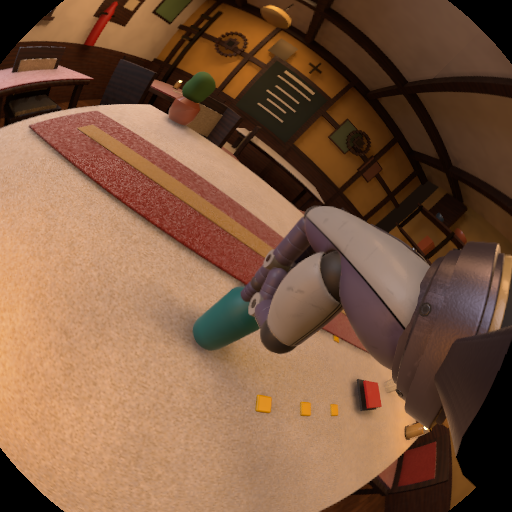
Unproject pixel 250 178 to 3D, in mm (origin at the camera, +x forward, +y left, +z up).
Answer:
(1064, 32, 452)

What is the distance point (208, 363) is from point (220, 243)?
0.305 metres

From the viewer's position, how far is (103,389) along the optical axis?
0.515 feet

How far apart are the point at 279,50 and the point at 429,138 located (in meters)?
3.114

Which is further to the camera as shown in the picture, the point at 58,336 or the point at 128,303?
the point at 128,303

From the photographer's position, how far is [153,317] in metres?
0.282

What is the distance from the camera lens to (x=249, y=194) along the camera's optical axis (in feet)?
2.920

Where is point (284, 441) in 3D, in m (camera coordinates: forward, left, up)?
(0.257, -0.057, -0.374)

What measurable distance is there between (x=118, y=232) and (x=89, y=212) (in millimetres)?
86

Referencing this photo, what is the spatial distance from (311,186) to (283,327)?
3233 mm

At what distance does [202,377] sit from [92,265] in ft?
0.885

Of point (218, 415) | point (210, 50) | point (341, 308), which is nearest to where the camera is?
point (341, 308)

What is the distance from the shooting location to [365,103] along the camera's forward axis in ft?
8.382

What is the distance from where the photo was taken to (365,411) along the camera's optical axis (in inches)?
17.76

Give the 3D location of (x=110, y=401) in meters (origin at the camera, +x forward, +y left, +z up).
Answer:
(0.153, 0.196, -0.196)

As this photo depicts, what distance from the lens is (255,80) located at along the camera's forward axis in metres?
2.536

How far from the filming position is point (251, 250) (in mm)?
581

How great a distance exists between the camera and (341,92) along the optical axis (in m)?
2.462

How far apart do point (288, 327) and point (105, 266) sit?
333 mm

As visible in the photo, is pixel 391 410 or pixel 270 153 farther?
pixel 270 153

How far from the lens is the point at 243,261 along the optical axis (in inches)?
20.57

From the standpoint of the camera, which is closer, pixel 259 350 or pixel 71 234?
pixel 71 234

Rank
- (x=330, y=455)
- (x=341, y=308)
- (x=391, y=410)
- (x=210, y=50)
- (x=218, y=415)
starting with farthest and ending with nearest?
1. (x=210, y=50)
2. (x=391, y=410)
3. (x=330, y=455)
4. (x=218, y=415)
5. (x=341, y=308)
